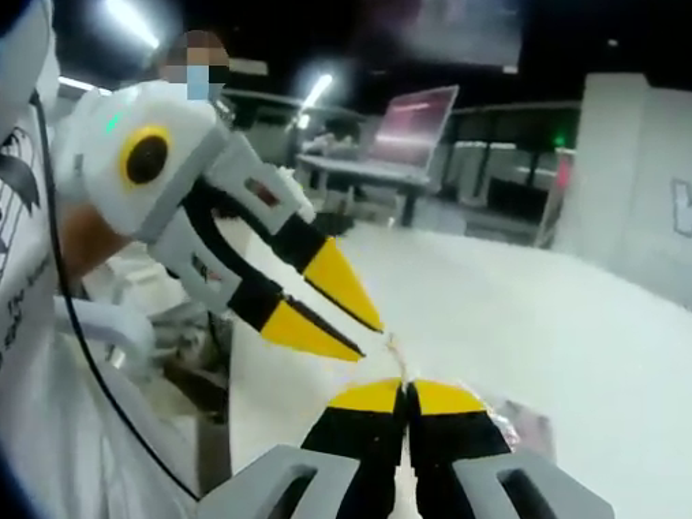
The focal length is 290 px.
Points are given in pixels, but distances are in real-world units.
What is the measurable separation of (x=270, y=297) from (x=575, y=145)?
3496 millimetres

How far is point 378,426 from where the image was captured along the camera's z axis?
7.4 cm

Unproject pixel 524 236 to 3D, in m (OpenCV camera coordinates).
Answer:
(1.823, -0.220, 2.564)

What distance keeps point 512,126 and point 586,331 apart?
3.888 metres

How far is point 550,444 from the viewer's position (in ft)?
0.380

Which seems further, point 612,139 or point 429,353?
point 612,139

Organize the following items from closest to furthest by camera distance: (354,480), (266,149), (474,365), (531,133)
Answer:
(354,480)
(474,365)
(531,133)
(266,149)

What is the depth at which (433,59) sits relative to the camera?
0.583 m

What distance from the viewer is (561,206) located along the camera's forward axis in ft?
7.954

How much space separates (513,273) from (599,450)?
437mm

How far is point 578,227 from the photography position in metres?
2.249

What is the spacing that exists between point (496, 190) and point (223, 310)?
3858 millimetres

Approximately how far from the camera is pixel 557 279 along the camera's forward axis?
1.715 ft

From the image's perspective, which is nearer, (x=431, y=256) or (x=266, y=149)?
(x=431, y=256)

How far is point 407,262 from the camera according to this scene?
0.438 m

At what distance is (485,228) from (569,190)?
118.6 centimetres

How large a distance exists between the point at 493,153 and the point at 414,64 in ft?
11.407

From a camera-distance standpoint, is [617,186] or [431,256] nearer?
[431,256]

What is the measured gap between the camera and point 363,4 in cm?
69.8

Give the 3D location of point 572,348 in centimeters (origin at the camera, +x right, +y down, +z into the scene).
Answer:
(23.8, 10.3, 23.1)

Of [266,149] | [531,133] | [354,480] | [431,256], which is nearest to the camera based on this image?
[354,480]

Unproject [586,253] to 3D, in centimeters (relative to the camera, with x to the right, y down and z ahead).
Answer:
(237.9, -3.1, 217.1)

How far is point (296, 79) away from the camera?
3563mm
